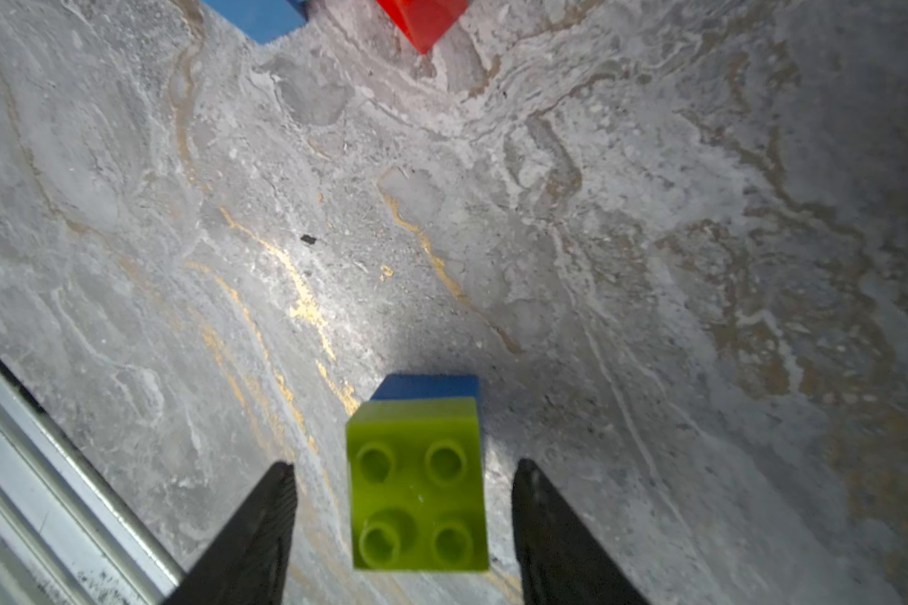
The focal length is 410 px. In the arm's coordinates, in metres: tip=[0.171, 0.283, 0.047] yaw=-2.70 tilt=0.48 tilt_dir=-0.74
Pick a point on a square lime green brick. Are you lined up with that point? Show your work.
Square lime green brick: pixel (413, 442)
Going straight down, the gripper lands at: (408, 486)
Offset right in the image ≈ 0.002 m
Offset up in the image ≈ 0.013 m
Image right, in the arm's axes = (cos(yaw), sin(yaw)) = (cos(-2.70), sin(-2.70)) = (-0.904, -0.427)
Image up, in the arm's axes = (-sin(yaw), cos(yaw)) = (0.427, -0.904)
Move = offset right × image right + offset up × image up = 0.002 × (-0.904, -0.427) + 0.013 × (0.427, -0.904) = (0.004, -0.013) m
Goal = tip + move = (0.171, 0.283) + (0.004, -0.013) = (0.175, 0.270) m
Length of the move = √(0.004² + (-0.013)²) = 0.014 m
Lined up (within 0.02 m)? 0.014 < 0.02, so yes
